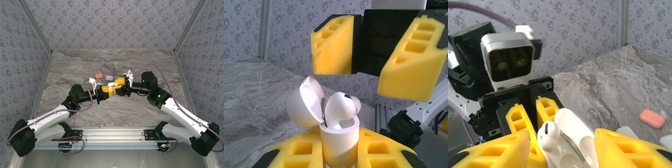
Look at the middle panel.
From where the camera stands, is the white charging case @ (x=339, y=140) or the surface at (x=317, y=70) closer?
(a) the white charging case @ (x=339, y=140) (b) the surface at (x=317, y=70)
a
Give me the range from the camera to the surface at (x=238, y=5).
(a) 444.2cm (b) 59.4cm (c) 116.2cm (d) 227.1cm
b
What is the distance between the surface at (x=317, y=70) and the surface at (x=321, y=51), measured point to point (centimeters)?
1.3cm
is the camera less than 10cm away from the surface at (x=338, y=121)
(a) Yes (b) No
a
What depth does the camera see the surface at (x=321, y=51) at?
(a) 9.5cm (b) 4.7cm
a
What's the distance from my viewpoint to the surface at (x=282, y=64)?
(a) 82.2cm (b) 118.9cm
a
